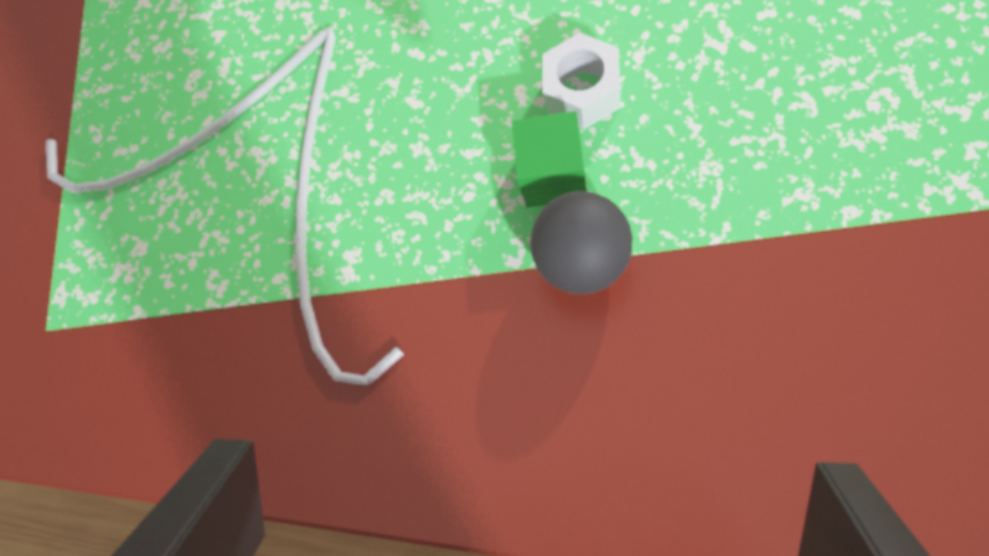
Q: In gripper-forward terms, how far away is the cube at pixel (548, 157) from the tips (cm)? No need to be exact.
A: 19 centimetres
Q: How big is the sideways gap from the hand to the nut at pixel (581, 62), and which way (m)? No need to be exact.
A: right by 0.02 metres
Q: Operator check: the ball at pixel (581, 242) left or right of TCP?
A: right
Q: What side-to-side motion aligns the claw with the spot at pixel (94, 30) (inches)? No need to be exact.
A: left by 9 inches
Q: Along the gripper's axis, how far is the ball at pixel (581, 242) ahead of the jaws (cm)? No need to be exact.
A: 15 centimetres
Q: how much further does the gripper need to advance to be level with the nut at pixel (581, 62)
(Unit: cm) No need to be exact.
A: 24 centimetres
